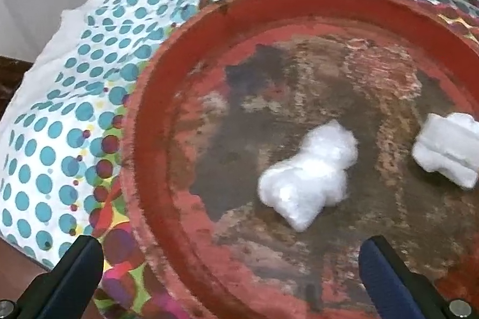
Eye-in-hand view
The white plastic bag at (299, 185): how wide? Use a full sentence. In reality, the white plastic bag at (299, 185) is 0.039 metres wide.
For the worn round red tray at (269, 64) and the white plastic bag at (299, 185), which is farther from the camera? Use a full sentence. Of the worn round red tray at (269, 64) and the white plastic bag at (299, 185), the one sitting further away is the worn round red tray.
